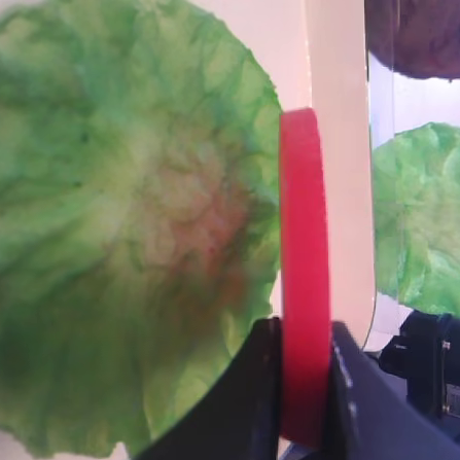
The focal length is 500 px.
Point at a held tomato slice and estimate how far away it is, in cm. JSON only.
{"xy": [304, 278], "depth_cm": 9.5}
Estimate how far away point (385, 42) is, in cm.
23.6
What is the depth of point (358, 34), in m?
0.215
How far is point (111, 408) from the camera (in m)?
0.123
